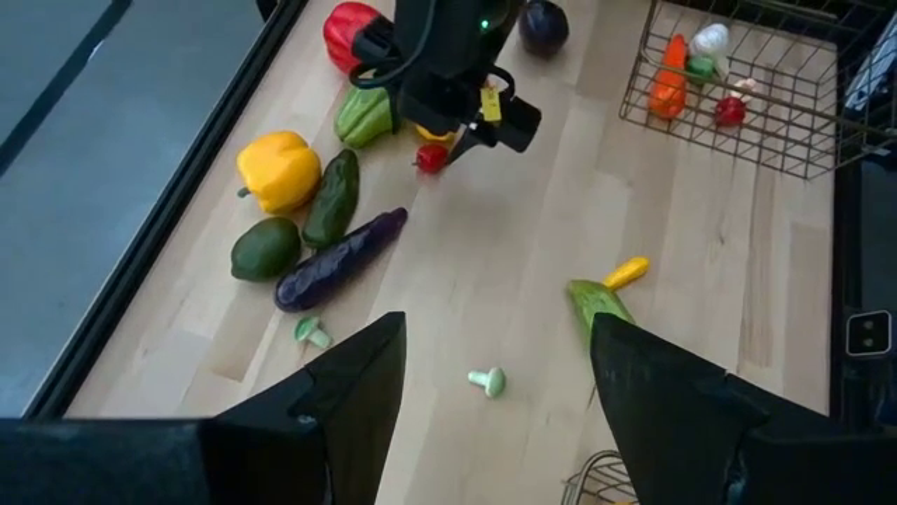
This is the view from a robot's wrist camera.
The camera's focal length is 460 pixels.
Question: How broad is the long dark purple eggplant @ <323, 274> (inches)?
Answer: 1.4 inches

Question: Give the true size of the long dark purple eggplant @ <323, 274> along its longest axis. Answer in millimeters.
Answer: 155 millimeters

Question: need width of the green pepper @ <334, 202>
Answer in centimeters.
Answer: 4.2 centimeters

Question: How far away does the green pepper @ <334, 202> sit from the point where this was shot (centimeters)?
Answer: 48.2 centimeters

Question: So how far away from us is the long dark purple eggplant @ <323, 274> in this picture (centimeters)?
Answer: 44.6 centimeters

